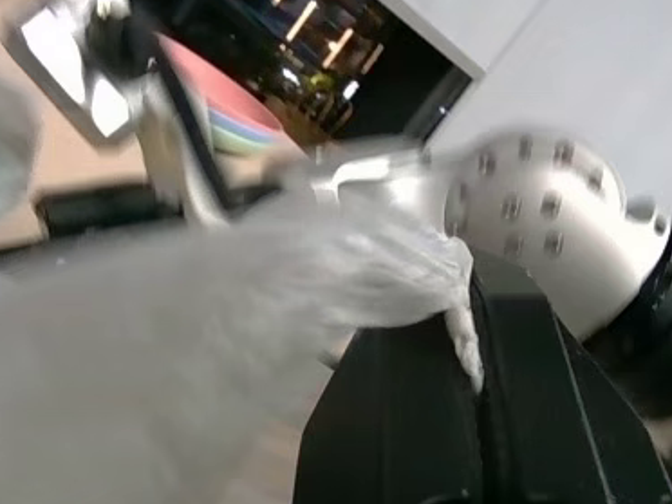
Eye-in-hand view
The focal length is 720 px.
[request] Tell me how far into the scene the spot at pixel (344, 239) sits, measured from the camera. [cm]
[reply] approx. 7.0 centimetres
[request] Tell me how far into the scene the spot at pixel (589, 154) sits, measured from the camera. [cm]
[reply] approx. 21.8 centimetres
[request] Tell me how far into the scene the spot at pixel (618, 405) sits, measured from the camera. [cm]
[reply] approx. 6.5 centimetres
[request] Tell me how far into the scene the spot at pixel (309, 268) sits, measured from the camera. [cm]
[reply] approx. 7.4 centimetres
